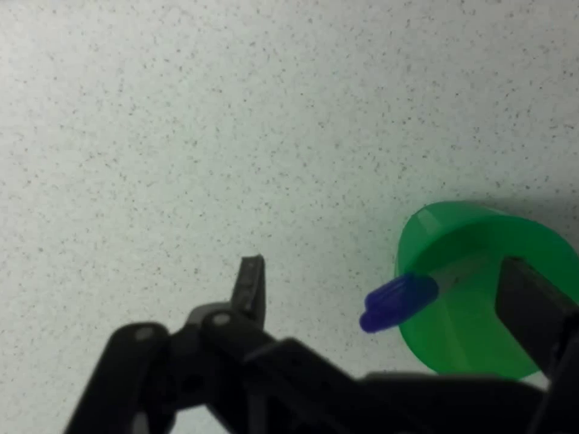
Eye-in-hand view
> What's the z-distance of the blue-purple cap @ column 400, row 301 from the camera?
6.3 in.
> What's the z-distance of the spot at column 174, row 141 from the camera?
10.2 in.
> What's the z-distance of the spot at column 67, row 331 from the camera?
11.9 in.
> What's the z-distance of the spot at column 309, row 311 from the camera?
11.0 in.
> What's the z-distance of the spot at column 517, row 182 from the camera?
9.7 in.
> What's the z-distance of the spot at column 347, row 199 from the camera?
10.2 in.
